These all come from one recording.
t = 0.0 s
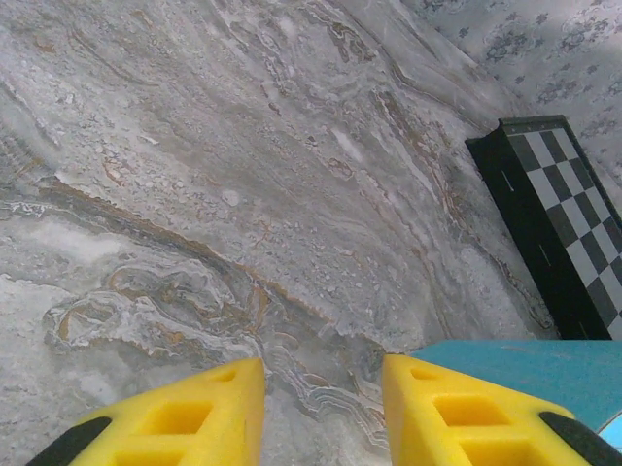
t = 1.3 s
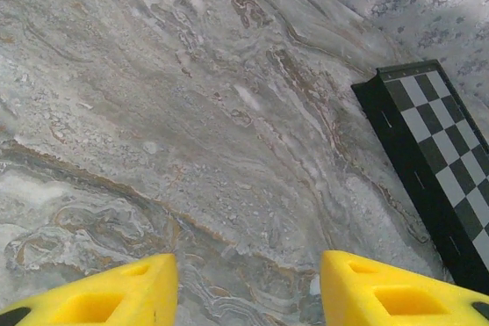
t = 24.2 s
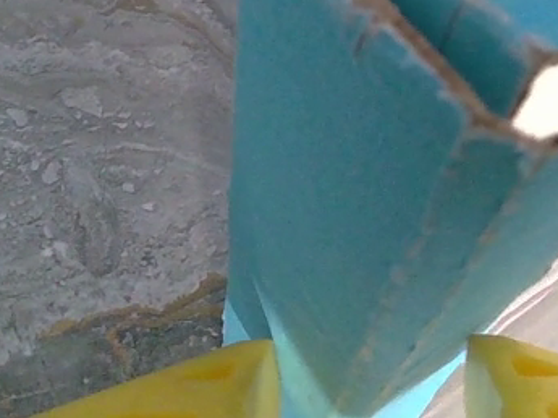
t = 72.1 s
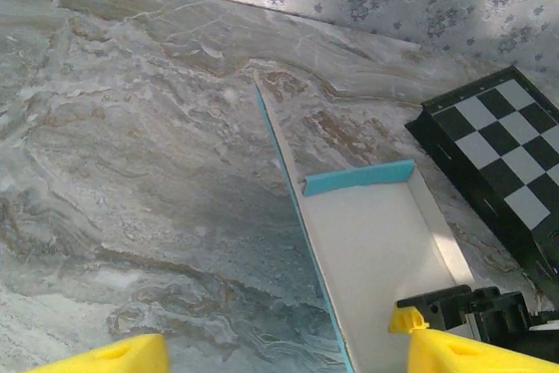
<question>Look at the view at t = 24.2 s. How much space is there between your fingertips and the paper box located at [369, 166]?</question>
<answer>5.3cm</answer>
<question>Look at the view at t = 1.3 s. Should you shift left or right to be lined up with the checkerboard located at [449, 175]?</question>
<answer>Right</answer>
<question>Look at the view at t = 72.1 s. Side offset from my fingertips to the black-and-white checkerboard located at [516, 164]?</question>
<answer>Right: 25.8cm</answer>
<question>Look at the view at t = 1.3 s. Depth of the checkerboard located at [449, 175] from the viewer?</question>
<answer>39.8cm</answer>
